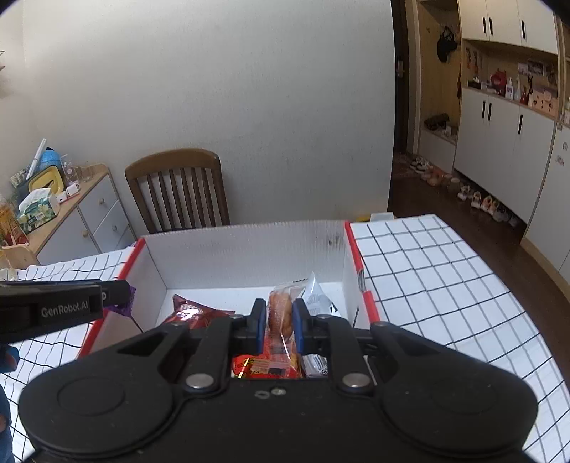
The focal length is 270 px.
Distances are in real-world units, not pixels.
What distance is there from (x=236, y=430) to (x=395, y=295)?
0.34m

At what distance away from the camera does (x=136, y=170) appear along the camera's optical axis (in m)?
0.94

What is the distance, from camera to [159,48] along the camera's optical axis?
70.2cm

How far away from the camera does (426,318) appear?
0.985 ft

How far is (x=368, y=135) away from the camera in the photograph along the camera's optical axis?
1.02m

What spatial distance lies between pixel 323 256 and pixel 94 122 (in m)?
1.07

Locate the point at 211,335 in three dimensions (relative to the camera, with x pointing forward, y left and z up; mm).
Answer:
(80, 22, -30)

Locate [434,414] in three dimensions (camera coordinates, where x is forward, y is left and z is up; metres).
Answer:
(0.040, -0.032, -0.036)

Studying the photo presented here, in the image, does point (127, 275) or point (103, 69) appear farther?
point (103, 69)

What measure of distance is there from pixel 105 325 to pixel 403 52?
305.2 cm

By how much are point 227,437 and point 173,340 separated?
0.04m

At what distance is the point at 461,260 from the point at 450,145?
87.39 inches

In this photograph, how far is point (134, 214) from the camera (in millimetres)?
1083

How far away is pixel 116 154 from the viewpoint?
2.995 ft

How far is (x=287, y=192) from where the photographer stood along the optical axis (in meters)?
1.14

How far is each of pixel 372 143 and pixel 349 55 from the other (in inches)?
15.70

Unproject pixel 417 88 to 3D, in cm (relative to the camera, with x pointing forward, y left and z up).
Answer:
(210.0, -140.3, 157.4)

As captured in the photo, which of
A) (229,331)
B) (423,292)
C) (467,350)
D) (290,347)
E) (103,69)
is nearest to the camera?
(229,331)

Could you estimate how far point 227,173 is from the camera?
1052mm

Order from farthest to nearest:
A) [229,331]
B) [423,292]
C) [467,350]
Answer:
1. [423,292]
2. [467,350]
3. [229,331]

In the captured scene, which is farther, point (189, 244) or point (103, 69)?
point (103, 69)

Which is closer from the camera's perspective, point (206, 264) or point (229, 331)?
point (229, 331)

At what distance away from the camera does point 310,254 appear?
0.34 meters
